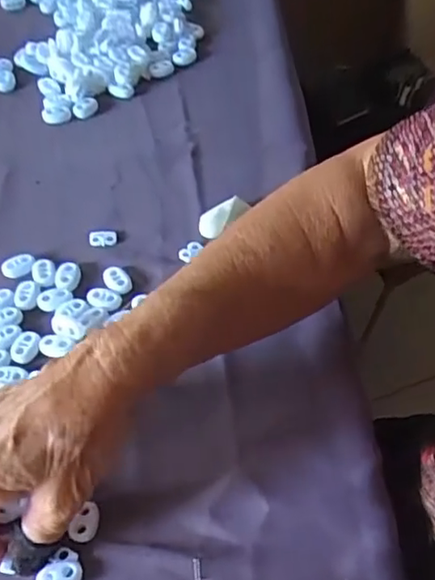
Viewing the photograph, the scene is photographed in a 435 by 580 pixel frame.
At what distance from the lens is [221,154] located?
0.510 m

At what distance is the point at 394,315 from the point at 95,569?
614mm

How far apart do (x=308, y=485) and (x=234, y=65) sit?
0.415 meters

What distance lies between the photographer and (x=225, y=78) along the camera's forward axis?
0.580 m

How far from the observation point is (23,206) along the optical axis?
18.35 inches

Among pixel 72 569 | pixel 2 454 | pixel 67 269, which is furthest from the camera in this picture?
pixel 67 269

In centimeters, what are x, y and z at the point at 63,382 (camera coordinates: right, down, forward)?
(-6.7, 4.2, 25.5)

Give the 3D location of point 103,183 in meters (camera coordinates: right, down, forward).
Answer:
(-0.085, -0.073, 0.486)

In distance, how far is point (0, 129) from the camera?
1.717 ft

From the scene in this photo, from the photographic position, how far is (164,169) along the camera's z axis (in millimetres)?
488

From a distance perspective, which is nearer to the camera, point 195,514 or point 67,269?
point 195,514

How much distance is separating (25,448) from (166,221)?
0.763ft

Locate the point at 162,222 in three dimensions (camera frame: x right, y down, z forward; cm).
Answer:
(-3.8, -4.2, 44.4)

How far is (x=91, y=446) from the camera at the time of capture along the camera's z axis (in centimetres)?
25.2

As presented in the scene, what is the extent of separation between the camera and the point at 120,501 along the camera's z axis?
0.304 metres

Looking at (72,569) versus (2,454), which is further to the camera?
(72,569)

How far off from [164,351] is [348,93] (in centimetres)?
55.6

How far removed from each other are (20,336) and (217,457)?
15.0 cm

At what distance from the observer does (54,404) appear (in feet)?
0.818

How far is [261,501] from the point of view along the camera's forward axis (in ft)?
0.977

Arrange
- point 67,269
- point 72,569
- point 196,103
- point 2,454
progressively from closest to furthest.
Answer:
point 2,454
point 72,569
point 67,269
point 196,103

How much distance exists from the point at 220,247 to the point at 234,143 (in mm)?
238
